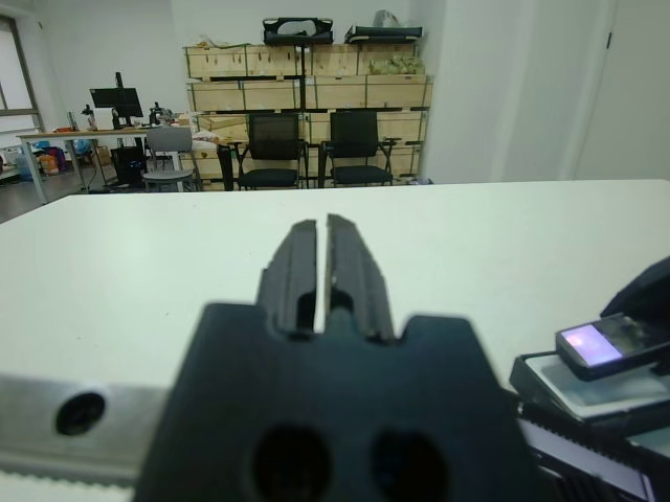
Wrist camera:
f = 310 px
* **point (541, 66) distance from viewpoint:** 2.34 meters
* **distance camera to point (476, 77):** 2.52 meters
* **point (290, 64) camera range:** 2.80 meters
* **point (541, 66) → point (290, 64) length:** 2.05 meters
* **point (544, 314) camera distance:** 0.27 meters
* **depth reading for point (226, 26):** 2.93 meters
